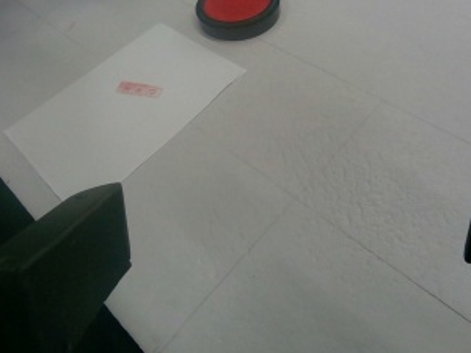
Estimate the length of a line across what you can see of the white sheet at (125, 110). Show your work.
Real size ~ 14.9 cm
Opposite edges: (37, 173), (211, 51)
Apparent size = sqrt((211 - 37)**2 + (173 - 51)**2) = 213 px
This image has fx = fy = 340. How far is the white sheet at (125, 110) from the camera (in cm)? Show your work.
Depth = focal length * real size / apparent size = 340 * 14.9 / 213 = 23.8 cm
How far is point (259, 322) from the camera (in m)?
0.16
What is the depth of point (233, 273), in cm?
17.6
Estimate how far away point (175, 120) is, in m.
0.23
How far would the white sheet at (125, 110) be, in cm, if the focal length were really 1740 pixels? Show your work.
Depth = focal length * real size / apparent size = 1740 * 14.9 / 213 = 121.7 cm
